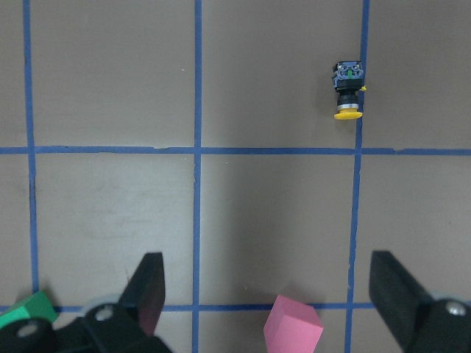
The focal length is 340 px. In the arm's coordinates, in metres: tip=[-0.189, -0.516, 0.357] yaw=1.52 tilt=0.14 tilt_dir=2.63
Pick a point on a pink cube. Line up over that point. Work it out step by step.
Pink cube: pixel (293, 327)
Where the gripper would land: (239, 182)
Error right in the image ≈ 0.068 m
Error up in the image ≈ -0.195 m
Image right, in the arm's axes = (cos(yaw), sin(yaw)) = (cos(1.52), sin(1.52)) = (0.051, 0.999)
Image up, in the arm's axes = (-sin(yaw), cos(yaw)) = (-0.999, 0.051)
Move = error right × image right + error up × image up = 0.068 × (0.051, 0.999) + (-0.195) × (-0.999, 0.051) = (0.198, 0.058) m
Target = tip + move = (-0.189, -0.516) + (0.198, 0.058) = (0.009, -0.458) m
Distance to move = √(0.198² + 0.058²) = 0.206 m
Already lined up (within 0.02 m)? 0.206 ≥ 0.02, so no
